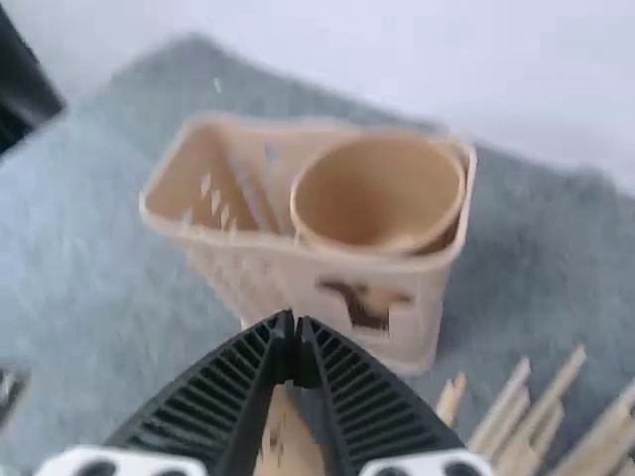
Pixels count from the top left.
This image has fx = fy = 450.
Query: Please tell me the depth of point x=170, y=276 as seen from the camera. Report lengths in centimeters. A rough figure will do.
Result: 42cm
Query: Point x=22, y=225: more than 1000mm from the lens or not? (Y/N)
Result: N
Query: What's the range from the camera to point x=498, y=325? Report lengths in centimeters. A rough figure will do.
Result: 32cm
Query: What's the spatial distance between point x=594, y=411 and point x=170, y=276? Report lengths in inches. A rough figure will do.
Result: 14in
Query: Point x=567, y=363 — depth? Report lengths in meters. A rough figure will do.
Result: 0.30m
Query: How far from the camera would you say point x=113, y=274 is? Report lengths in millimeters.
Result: 425mm
